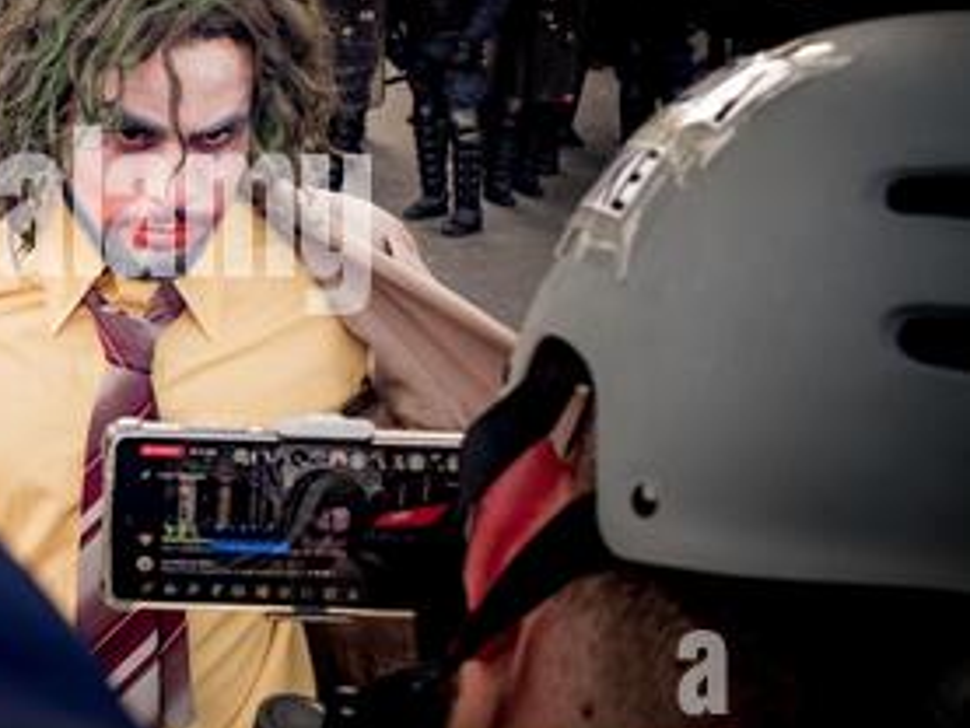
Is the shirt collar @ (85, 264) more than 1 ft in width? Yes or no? no
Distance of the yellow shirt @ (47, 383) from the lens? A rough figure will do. approx. 5 ft
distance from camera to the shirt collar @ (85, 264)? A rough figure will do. approx. 5 ft
